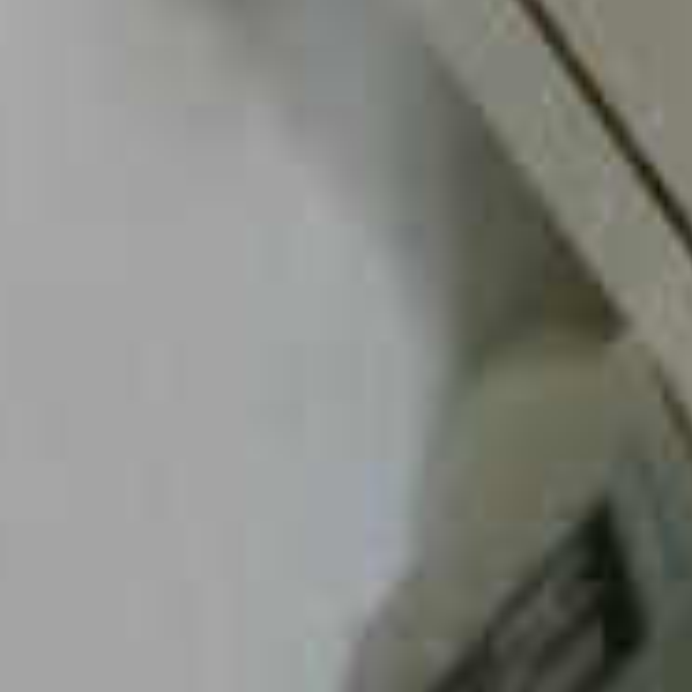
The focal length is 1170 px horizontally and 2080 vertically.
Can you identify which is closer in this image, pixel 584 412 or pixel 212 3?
pixel 584 412

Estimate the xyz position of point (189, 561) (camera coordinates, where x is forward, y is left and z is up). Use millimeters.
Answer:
(141, 18, -14)

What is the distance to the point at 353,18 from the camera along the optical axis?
13.4cm

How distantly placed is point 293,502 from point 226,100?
27 mm

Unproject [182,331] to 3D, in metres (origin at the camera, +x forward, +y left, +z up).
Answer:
(0.139, 0.019, 0.001)

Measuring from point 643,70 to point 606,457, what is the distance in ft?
0.077

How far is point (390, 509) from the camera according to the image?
0.138 m

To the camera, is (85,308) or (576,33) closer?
(576,33)

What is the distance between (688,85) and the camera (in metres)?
0.106

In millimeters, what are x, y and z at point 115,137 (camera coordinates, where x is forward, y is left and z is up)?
(137, 26, 13)

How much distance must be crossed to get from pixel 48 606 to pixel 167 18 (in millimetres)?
41

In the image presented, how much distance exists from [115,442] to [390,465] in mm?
32

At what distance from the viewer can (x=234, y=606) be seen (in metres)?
0.141

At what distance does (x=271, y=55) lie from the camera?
0.442ft

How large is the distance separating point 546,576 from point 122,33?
7.0 cm

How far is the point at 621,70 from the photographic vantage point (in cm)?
10.6

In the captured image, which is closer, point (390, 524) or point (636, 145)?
point (636, 145)

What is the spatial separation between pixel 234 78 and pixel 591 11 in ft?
0.150

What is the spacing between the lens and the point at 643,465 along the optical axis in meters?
0.087

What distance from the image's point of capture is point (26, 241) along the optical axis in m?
0.139

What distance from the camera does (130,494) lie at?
141 mm
